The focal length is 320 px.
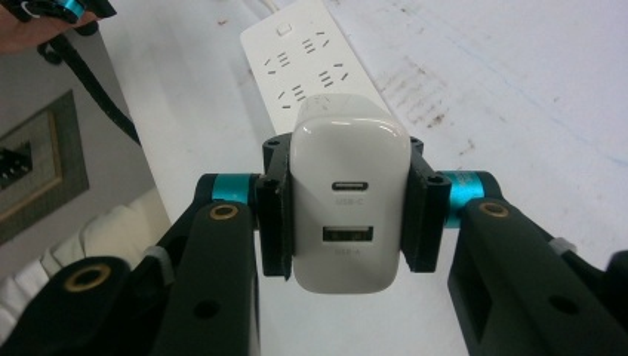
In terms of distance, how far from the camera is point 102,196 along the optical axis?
4.231ft

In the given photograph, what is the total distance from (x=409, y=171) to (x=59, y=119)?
1.947 m

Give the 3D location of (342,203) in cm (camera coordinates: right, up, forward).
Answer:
(0.8, -0.7, 9.1)

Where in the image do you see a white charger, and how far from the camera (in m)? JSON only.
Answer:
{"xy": [348, 200], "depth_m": 0.090}

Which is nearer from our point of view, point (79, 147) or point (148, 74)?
point (148, 74)

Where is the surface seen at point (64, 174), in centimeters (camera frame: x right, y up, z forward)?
(-108.8, 1.4, 139.5)

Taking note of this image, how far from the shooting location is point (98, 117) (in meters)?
1.475

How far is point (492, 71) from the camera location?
0.851 ft

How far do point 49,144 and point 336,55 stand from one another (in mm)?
1731

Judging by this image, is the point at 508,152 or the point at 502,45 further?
the point at 502,45

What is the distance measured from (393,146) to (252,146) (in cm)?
22.9

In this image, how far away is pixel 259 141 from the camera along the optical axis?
0.299 m

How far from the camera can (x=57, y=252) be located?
1.541 feet

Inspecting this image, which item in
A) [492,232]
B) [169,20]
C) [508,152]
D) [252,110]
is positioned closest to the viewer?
[492,232]

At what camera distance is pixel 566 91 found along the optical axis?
0.778 ft

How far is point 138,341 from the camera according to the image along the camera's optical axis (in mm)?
56

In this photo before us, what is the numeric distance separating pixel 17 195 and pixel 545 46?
1897 mm

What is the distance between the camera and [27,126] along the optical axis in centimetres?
158.0
